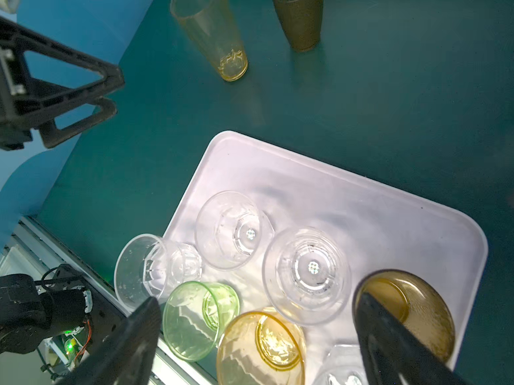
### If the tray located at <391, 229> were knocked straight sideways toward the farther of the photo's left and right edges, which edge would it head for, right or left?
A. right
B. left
B

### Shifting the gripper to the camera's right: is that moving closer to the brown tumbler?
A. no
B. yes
B

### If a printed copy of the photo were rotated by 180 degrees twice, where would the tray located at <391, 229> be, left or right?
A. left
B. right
B

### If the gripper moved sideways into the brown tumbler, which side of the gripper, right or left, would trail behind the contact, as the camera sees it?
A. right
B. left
B

